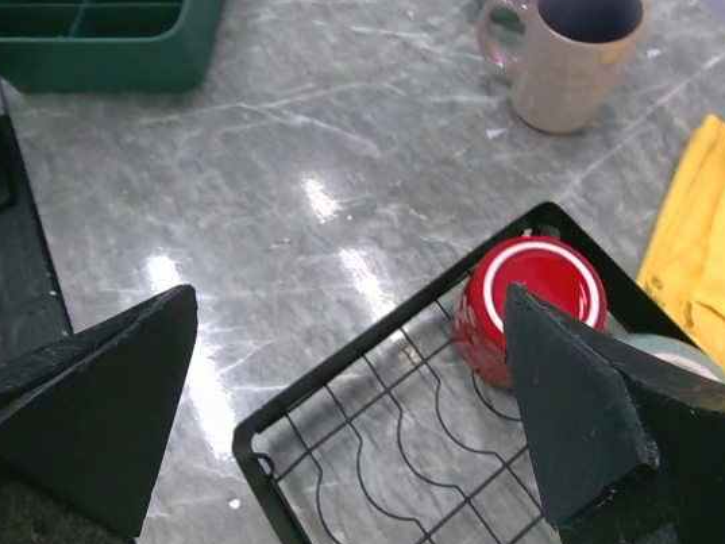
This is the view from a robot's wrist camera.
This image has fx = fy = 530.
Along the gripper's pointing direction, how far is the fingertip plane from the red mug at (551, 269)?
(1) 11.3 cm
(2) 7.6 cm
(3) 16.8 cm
(1) 11.3 cm

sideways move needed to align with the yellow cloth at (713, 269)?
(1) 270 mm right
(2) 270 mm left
(1) 270 mm right

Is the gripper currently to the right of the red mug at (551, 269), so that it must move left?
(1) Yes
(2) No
(2) No

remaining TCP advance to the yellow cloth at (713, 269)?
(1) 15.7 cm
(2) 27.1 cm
(1) 15.7 cm

